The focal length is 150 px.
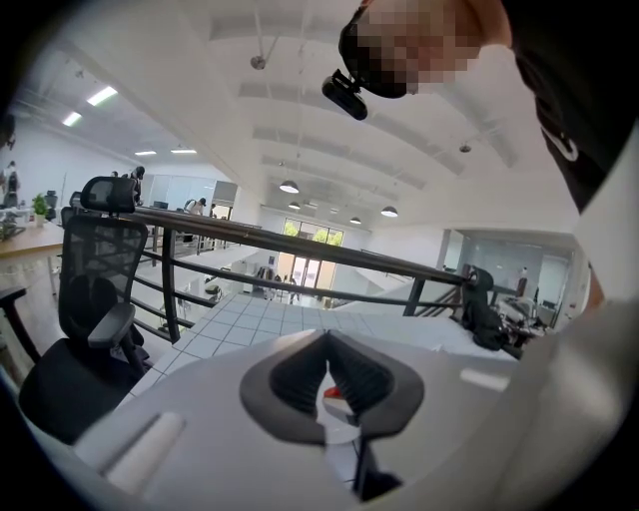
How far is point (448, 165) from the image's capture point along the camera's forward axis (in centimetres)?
283.2

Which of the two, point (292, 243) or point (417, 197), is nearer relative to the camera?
point (292, 243)

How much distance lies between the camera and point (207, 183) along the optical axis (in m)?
3.97

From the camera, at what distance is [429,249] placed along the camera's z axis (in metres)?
4.10

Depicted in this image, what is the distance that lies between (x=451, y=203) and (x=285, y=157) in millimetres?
5404

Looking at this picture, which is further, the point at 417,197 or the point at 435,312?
the point at 417,197

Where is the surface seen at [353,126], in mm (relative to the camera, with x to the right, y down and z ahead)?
(675, -2942, 2748)

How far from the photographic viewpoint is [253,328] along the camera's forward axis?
37.2 centimetres

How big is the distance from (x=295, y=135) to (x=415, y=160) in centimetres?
337.0

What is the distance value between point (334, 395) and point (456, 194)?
5.19 m

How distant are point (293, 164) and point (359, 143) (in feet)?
8.42

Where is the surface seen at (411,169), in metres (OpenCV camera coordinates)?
(2.607, -2.583, 3.735)

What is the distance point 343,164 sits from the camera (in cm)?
435.8

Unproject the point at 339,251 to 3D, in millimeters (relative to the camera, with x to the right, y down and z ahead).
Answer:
(73, -22, 682)

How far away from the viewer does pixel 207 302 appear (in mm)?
621

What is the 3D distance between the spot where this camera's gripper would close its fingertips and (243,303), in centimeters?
48.6

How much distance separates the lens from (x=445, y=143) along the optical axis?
2.27m

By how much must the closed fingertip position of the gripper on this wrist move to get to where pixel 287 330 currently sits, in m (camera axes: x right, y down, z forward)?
(-0.116, 0.167, 0.297)

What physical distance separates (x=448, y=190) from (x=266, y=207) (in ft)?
22.69

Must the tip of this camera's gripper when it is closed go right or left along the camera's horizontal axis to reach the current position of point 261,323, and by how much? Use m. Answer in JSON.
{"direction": "left", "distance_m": 0.195}

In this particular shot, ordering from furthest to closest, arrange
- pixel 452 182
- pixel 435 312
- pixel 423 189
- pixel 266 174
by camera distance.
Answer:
pixel 266 174 > pixel 423 189 > pixel 452 182 > pixel 435 312

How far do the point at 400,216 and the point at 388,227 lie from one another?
747mm

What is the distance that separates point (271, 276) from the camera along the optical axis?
640.5 cm

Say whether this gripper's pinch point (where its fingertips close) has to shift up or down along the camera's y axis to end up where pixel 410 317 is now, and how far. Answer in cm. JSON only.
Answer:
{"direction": "down", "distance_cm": 26.4}

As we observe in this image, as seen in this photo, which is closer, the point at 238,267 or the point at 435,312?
the point at 435,312

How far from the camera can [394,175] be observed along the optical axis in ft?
13.63

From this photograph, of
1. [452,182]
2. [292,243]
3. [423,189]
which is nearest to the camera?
[292,243]
